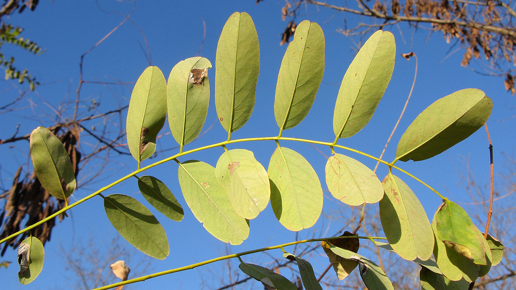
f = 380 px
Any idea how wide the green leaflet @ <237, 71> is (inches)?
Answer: 0.6 inches
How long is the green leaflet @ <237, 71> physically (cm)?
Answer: 4.4 centimeters
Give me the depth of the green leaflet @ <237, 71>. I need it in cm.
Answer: 13.9 centimeters
